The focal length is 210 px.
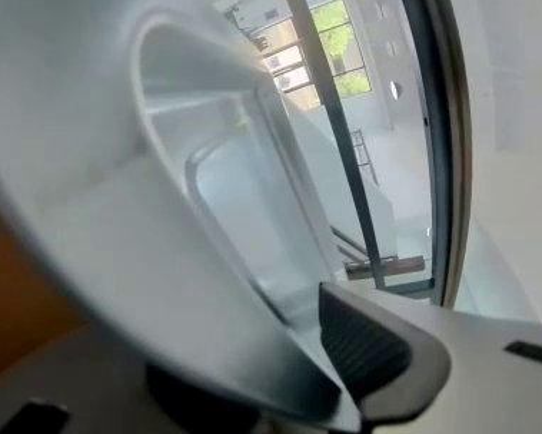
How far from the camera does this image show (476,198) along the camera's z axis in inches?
93.32

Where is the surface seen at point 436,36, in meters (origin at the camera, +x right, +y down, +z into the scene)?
(0.215, -0.230, 0.171)

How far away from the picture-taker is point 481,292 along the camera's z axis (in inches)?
106.21

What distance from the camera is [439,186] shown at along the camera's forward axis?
0.307 m

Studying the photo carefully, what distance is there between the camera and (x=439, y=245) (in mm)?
381

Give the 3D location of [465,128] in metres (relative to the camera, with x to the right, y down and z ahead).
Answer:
(0.292, -0.125, 0.231)

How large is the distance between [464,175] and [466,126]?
0.085 m

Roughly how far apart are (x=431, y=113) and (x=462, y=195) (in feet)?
0.538

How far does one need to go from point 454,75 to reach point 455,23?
74mm

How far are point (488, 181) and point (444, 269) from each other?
3.598 metres

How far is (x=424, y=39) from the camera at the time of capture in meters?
0.184

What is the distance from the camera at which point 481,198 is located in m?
2.305

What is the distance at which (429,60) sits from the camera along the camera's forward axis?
0.653 feet

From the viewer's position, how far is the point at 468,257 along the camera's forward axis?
305.9 cm

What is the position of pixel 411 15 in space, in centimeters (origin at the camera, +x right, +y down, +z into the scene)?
(18.1, -26.1, 17.1)

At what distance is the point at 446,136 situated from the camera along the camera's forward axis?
0.836ft

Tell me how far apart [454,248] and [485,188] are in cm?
350.4
